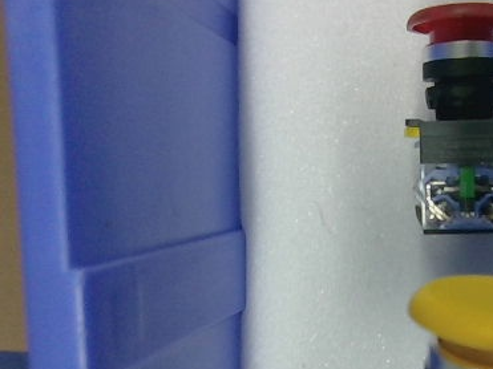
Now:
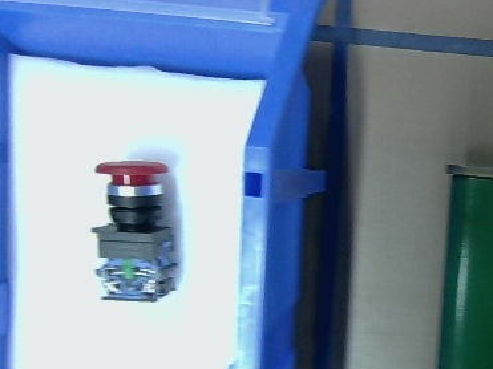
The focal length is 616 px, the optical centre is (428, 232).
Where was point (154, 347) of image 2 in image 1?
hidden
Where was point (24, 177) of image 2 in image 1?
[263, 61]
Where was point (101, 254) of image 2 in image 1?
[423, 158]
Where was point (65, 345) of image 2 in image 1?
[333, 321]
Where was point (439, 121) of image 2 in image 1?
out of view
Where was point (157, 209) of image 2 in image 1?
out of view
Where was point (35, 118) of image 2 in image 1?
out of view
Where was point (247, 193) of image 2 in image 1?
out of view
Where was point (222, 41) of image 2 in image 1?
out of view
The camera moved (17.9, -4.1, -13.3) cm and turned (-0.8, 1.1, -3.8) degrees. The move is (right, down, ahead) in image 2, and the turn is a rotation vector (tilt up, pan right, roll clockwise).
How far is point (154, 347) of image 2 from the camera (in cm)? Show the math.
In image 1: hidden, so can't triangulate
Estimated depth ≈ 38.0 cm
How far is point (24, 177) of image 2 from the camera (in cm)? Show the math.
In image 1: (263, 61)
Lens distortion: small
Corrected for the turn = (263, 61) rotated by (0.8, -1.1, 3.8) degrees = (262, 40)
Disparity in x = 262 − 24 = 238 px
Pixels from centre = 262 − 428 = -166 px
Depth = (focal length × move right − pixels from centre × move ahead) / disparity = (616 × 17.9 − (-166) × (-13.3)) / 238 = (11026.4 − 2207.8) / 238 = 8818.6 / 238 = 37.1 cm
